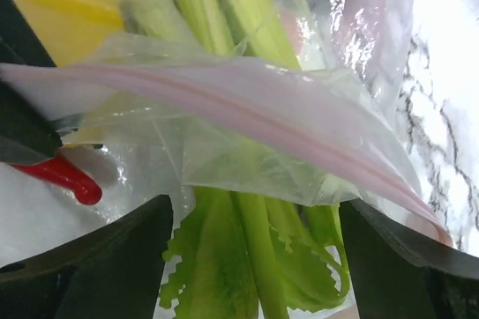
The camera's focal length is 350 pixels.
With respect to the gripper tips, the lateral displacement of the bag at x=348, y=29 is 0.046 m right.
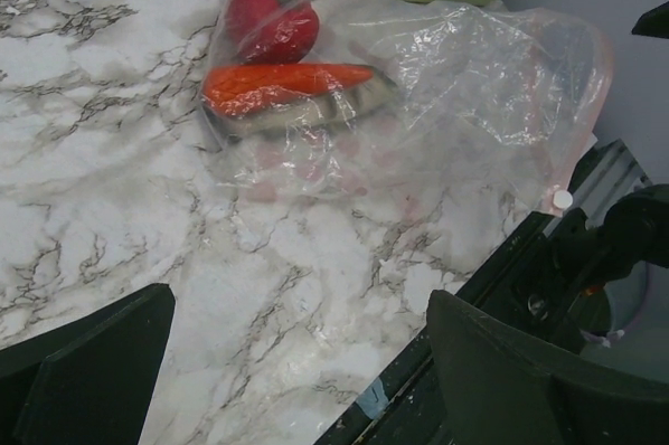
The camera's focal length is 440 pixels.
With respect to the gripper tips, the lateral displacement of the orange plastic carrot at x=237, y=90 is 0.054 m left.
